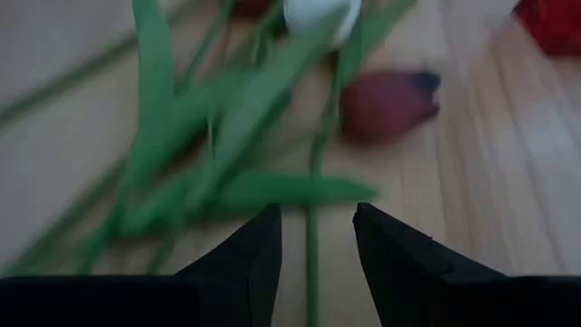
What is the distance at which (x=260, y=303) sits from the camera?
0.231ft

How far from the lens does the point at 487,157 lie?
5.88 inches

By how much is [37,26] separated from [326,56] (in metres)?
0.162

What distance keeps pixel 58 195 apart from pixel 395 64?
18.2 centimetres

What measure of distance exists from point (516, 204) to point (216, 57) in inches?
6.70

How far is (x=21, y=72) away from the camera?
147mm

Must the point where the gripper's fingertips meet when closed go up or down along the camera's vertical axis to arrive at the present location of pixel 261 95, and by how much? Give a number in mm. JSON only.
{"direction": "up", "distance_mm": 46}

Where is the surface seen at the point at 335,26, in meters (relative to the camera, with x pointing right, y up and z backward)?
(0.021, 0.067, -0.144)

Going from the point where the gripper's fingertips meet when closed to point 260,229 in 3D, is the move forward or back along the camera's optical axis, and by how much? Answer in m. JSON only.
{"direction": "back", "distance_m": 0.028}

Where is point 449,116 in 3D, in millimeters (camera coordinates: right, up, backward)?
(85, 26, -160)

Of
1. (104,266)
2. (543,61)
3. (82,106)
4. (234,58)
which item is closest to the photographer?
(104,266)

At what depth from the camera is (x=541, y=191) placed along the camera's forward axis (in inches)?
5.63

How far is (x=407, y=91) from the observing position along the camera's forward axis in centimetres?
12.8

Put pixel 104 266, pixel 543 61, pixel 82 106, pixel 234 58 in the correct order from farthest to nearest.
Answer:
pixel 543 61
pixel 234 58
pixel 82 106
pixel 104 266

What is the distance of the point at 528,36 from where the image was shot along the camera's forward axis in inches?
7.84

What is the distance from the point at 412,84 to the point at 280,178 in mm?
71

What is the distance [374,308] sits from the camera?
0.112 meters

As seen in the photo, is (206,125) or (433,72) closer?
(206,125)

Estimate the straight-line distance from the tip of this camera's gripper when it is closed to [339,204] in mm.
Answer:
23

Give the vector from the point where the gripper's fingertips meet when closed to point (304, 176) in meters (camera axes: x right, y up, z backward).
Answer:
(-0.006, 0.013, -0.019)

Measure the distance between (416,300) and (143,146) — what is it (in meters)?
0.109

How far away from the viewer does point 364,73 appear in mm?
169

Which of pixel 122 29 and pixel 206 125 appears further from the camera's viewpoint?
pixel 122 29

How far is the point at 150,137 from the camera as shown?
12.0cm

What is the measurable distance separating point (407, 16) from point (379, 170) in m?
0.123

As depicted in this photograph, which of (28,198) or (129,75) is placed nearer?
(28,198)

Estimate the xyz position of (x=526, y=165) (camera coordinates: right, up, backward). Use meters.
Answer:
(0.119, -0.001, -0.149)
